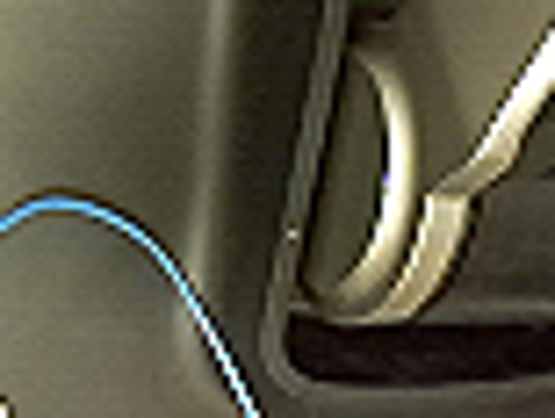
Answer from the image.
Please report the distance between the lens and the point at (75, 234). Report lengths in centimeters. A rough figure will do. 27 cm
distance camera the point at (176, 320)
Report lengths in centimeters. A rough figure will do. 29 cm
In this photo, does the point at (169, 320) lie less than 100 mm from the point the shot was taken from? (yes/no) No
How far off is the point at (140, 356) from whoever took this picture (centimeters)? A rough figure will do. 29 cm
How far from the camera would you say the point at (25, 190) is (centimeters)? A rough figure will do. 26 cm
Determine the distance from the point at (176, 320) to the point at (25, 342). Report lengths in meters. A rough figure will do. 0.06 m
